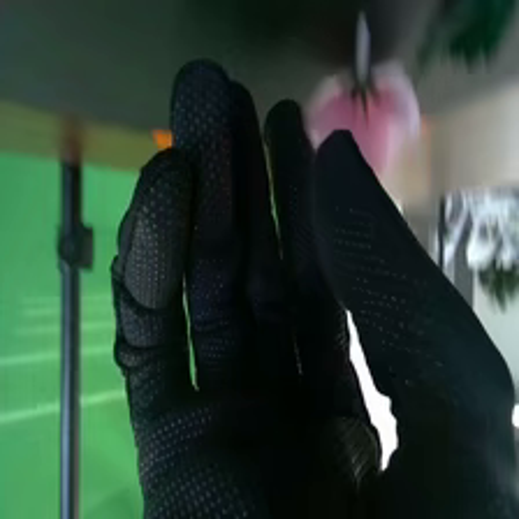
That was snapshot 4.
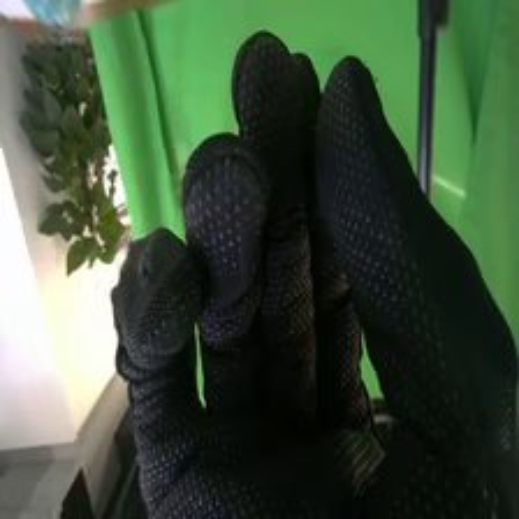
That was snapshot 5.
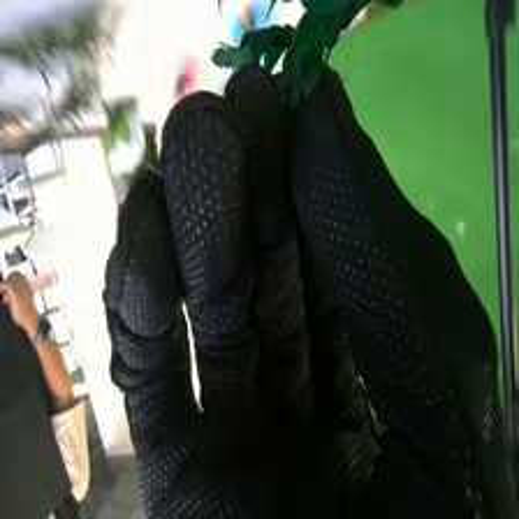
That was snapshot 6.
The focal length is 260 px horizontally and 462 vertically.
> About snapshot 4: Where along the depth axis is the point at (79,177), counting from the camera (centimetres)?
30.9 centimetres.
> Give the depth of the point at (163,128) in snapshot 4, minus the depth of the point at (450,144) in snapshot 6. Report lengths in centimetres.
-91.3 centimetres.
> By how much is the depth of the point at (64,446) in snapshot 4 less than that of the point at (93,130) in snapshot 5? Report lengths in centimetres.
226.4 centimetres.
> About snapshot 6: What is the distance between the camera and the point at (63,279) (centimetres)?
303.5 centimetres.
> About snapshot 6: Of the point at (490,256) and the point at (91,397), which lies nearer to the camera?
The point at (490,256).
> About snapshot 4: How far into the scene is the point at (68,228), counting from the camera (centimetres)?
29.7 centimetres.
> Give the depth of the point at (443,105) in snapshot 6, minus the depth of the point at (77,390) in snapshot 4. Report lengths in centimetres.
79.3 centimetres.
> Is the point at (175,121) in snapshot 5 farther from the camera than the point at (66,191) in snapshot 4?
Yes.
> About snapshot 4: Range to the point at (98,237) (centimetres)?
98.1 centimetres.
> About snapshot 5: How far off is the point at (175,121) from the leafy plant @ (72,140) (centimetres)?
183.5 centimetres.
